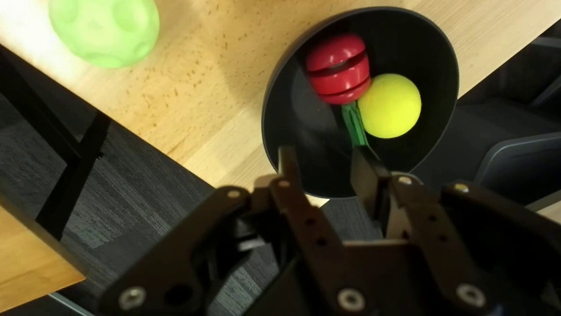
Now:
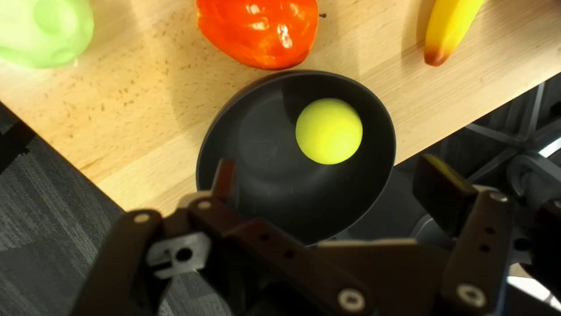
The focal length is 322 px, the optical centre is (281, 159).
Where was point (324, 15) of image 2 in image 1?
out of view
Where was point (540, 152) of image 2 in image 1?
out of view
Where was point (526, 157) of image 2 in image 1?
out of view
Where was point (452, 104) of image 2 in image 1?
[523, 13]
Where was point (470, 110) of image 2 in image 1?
[547, 13]
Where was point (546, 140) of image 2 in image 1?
out of view
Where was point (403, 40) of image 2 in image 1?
out of view
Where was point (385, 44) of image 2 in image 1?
out of view
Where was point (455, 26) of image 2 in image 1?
out of view
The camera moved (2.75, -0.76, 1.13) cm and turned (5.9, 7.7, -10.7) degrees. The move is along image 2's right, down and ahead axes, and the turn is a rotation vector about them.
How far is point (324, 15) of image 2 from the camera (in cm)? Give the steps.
In image 1: out of view, so can't triangulate
Depth ≈ 27.7 cm
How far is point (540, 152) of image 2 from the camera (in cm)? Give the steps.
In image 1: out of view, so can't triangulate
Depth ≈ 116.0 cm
